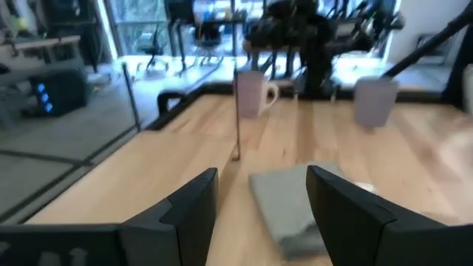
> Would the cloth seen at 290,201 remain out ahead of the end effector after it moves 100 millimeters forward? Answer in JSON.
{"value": true}
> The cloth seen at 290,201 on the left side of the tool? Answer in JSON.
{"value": false}
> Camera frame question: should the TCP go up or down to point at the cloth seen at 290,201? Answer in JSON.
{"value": "down"}
